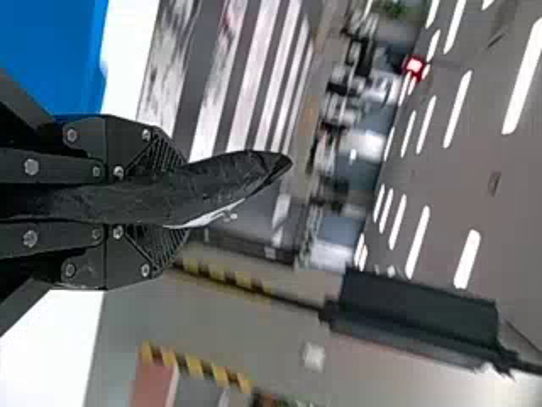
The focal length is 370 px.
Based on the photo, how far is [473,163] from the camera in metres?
4.497

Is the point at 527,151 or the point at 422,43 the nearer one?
the point at 527,151

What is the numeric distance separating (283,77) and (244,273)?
2.805 m

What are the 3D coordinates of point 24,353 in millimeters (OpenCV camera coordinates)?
(-257, 158, 409)

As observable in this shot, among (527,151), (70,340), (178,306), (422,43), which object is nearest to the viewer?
(70,340)

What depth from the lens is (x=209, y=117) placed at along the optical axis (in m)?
2.641

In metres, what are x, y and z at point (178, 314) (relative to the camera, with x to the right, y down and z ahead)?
(-0.596, 0.727, 2.464)

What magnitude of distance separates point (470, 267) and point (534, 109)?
1.735 meters

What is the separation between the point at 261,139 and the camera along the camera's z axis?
4167 mm

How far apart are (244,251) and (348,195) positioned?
8.213 metres

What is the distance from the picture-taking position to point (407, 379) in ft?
7.141

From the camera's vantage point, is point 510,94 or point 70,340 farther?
point 510,94

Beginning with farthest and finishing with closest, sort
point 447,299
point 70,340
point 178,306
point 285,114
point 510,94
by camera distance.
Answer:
point 285,114
point 510,94
point 178,306
point 447,299
point 70,340

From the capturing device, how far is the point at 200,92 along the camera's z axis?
2.402 metres

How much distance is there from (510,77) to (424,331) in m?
3.865

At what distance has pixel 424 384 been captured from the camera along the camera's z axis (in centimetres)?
215.7

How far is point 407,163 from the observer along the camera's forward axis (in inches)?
334.10

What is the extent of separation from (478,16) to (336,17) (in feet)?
8.021

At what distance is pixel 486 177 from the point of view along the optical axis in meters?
3.997

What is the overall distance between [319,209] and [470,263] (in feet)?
21.906

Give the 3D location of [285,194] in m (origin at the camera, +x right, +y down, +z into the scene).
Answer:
(0.274, -0.168, 6.623)

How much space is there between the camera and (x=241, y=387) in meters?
2.415

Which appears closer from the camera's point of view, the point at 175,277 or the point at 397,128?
the point at 175,277
